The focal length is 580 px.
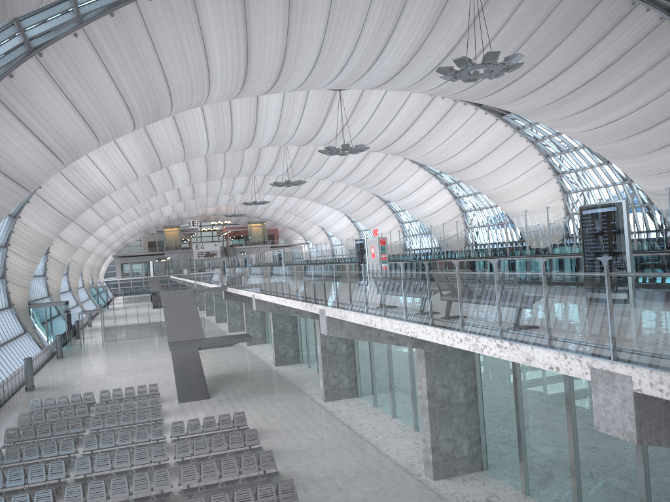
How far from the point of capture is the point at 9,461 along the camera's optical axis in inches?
725

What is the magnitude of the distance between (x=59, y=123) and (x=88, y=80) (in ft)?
8.62

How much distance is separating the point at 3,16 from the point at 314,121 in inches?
1391

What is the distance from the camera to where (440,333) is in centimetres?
924

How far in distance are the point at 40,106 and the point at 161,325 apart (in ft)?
97.2

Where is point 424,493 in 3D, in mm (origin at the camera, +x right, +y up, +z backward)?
(2305, -6227, -14865)

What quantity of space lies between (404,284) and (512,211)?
173ft

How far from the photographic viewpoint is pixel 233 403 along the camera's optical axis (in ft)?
85.2

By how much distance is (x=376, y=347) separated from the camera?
77.2 ft

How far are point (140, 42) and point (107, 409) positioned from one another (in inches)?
626

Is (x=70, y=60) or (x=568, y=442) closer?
(x=568, y=442)

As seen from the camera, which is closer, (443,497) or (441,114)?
(443,497)

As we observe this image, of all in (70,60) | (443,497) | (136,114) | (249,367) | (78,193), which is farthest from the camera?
(78,193)

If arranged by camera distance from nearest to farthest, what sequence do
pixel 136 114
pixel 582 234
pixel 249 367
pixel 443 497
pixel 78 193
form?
pixel 582 234 → pixel 443 497 → pixel 136 114 → pixel 249 367 → pixel 78 193

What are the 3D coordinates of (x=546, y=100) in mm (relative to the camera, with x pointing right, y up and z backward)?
(13965, 9981, -38400)

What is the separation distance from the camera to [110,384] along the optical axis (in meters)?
32.6

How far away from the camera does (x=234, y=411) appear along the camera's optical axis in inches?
967

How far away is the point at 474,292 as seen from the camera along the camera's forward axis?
8.17 meters

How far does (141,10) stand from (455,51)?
17361mm

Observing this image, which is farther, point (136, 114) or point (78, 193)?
point (78, 193)

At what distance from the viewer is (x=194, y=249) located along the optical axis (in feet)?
110

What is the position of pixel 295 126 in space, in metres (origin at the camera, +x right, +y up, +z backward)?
(-3.33, 10.50, -48.87)

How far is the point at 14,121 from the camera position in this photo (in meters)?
24.7
